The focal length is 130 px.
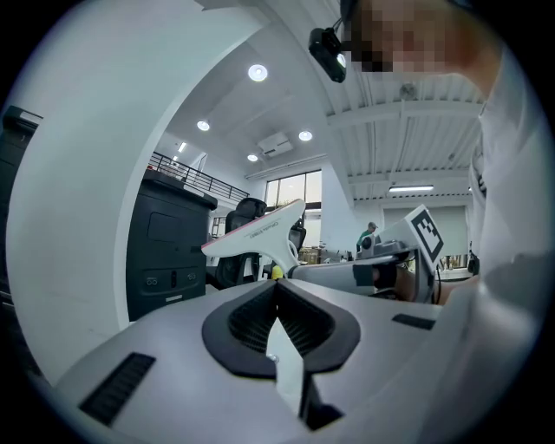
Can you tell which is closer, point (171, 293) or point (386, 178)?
point (171, 293)

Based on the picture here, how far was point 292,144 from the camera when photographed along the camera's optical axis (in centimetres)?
489.6

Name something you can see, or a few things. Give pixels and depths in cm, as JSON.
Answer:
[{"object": "lifted squeegee", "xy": [261, 234], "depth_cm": 14.5}]

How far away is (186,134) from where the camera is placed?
4282mm

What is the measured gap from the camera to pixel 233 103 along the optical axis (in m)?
3.19

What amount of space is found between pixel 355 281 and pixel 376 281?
0.02m

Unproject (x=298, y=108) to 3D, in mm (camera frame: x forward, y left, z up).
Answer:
(3240, -677, 3361)

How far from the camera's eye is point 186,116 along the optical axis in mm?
3466

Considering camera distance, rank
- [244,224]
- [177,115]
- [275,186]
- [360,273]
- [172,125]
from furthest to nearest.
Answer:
[275,186], [172,125], [177,115], [244,224], [360,273]

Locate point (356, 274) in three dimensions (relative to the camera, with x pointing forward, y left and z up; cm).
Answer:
(9.4, -6.7, -4.6)

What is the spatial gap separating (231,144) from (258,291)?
6.37 metres

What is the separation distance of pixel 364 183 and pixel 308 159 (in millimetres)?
3071

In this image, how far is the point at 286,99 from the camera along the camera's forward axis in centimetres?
293.4

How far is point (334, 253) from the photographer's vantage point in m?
4.54

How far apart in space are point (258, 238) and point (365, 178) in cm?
373.1

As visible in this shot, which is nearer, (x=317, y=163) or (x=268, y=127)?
(x=268, y=127)

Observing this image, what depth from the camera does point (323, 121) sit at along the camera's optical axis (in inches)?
59.79

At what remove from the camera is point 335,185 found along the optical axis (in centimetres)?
503.5
